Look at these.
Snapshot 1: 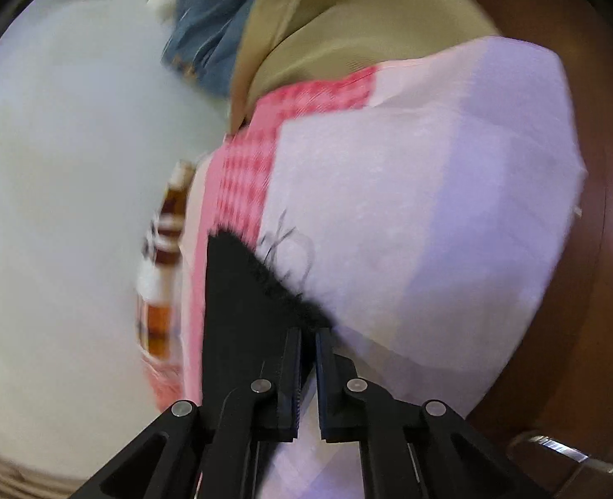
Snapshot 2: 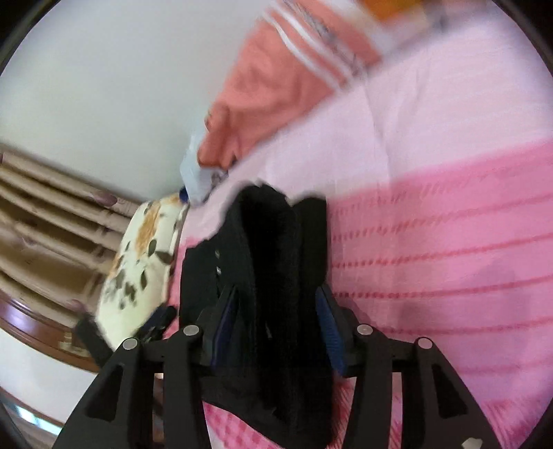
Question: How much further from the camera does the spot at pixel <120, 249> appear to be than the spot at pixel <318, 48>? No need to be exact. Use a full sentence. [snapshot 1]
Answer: Compared with the spot at pixel <318, 48>, the spot at pixel <120, 249> is farther from the lens by 38 centimeters.

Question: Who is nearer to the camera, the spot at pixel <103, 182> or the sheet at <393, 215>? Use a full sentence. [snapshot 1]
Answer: Comparing the spot at pixel <103, 182> with the sheet at <393, 215>, the nearer to the camera is the sheet at <393, 215>.

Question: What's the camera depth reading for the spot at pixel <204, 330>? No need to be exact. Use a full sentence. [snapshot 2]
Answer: Measured from the camera, the spot at pixel <204, 330> is 8 centimeters away.

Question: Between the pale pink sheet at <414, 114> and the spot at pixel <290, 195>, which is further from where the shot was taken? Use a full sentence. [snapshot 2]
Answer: When the spot at pixel <290, 195> and the pale pink sheet at <414, 114> are compared by camera distance, the farther is the spot at pixel <290, 195>.

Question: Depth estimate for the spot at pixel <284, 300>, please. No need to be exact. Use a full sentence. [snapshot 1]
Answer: The camera sees the spot at pixel <284, 300> at a depth of 16 centimeters.

